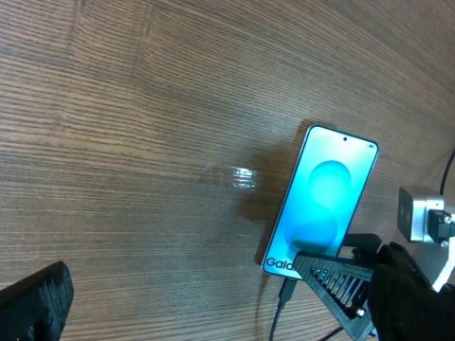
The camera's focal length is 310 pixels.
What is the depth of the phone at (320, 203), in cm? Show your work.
Actual size: about 14.5 cm
Edges: (294, 279), (345, 133)
Size in the image = sqrt((345 - 294)^2 + (279 - 133)^2) = 155 px
Distance from the camera = focal length * actual size / size in the image = 310 * 14.5 / 155 = 29.0 cm
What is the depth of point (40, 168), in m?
0.177
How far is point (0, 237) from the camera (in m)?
0.178
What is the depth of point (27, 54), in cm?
15.7
